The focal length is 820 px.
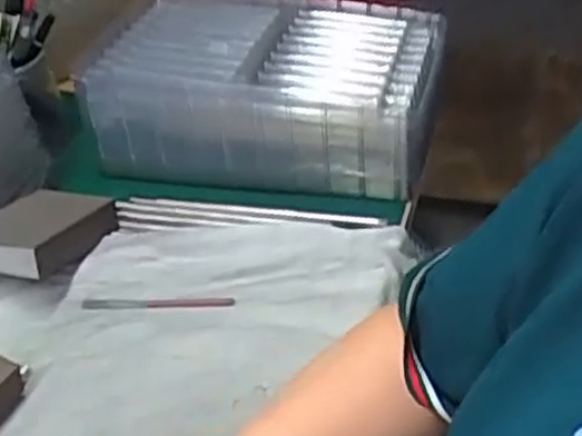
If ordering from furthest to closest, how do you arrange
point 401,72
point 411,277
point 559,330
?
1. point 401,72
2. point 411,277
3. point 559,330

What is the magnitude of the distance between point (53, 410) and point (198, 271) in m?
0.137

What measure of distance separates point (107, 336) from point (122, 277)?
5.2 cm

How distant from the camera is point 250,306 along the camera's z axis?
0.574m

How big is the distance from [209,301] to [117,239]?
92 mm

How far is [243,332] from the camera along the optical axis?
0.548m

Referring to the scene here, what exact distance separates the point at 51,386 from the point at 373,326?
0.225m

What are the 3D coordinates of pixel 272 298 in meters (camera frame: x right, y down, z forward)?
(-0.013, 0.057, 0.577)

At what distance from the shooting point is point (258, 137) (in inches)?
26.18

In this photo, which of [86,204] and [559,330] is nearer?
[559,330]

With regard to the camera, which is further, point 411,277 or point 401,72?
point 401,72

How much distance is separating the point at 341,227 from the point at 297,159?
3.31 inches

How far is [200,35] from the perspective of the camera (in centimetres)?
70.3

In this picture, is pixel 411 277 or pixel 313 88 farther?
pixel 313 88

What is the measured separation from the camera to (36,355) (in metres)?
0.553

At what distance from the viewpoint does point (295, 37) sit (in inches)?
26.91

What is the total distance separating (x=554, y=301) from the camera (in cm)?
25.9

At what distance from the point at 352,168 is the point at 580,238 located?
37.7 cm

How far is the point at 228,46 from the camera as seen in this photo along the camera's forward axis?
0.677 m

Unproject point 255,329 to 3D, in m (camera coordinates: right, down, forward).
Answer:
(-0.023, 0.074, 0.549)

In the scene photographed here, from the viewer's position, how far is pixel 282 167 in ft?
2.215

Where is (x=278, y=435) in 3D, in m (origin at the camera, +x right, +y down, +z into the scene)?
(-0.005, 0.101, 0.382)

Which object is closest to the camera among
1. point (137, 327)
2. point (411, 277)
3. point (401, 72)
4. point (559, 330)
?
point (559, 330)
